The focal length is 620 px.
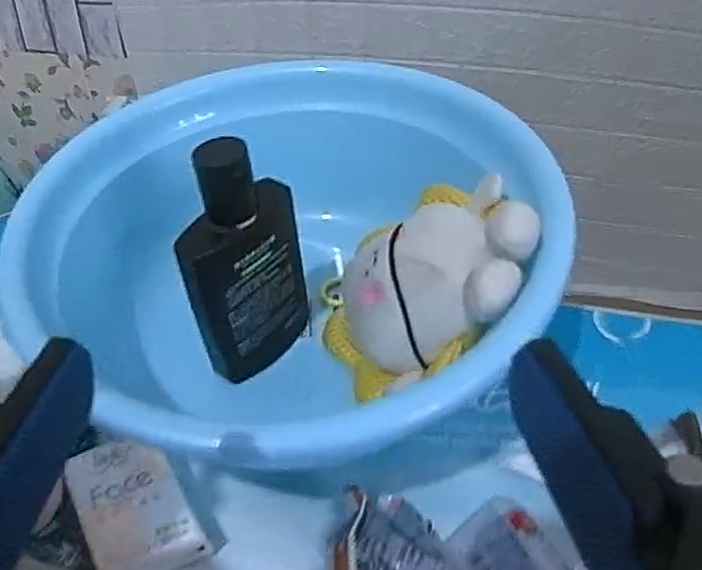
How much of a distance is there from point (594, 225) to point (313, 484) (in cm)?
70.4

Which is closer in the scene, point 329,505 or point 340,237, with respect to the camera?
point 329,505

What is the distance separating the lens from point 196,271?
250 millimetres

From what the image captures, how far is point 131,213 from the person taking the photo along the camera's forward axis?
32.9cm

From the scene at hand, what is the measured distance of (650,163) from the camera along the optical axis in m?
0.744

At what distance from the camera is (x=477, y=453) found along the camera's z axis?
0.275m

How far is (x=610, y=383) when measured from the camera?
0.296 meters

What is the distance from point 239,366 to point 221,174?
104 millimetres

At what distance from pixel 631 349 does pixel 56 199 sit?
0.309m

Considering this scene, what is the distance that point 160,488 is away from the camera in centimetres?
24.1

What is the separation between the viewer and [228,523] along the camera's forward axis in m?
0.253

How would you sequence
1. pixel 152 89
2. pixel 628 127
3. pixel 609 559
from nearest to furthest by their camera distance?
pixel 609 559, pixel 628 127, pixel 152 89

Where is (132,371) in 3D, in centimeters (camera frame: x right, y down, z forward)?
(-10.5, 4.5, 28.6)

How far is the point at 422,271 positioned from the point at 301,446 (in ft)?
0.342

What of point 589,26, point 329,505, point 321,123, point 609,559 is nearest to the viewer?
point 609,559

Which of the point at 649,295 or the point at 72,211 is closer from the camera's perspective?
the point at 72,211

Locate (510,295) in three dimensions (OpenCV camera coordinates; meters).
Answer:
(0.057, 0.005, 0.216)

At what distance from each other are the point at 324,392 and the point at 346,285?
5.5 cm

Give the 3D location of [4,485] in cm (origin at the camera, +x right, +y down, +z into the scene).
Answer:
(-4.8, 3.1, 7.4)

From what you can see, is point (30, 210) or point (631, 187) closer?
point (30, 210)

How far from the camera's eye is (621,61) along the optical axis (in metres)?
0.656

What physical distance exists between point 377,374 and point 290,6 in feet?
1.957

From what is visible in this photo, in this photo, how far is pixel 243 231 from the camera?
254 mm
